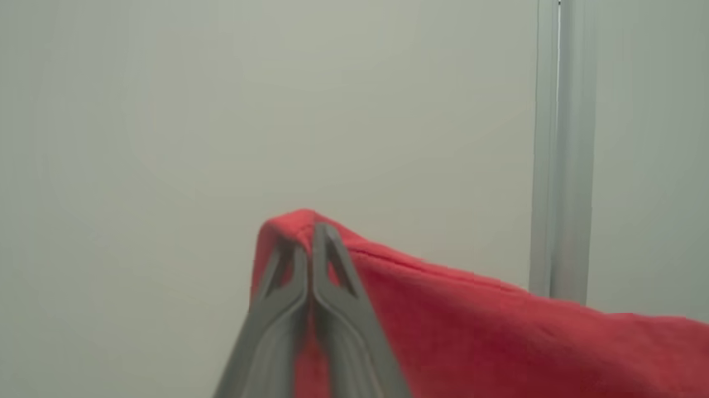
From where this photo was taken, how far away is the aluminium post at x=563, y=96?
~46.6 centimeters
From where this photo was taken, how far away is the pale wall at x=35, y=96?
~33.2 centimeters
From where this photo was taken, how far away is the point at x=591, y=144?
~47.6 centimeters
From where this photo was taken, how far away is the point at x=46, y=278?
~34.1 centimeters
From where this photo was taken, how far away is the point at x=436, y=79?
~42.6 centimeters
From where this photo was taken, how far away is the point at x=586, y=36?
~47.0 centimeters
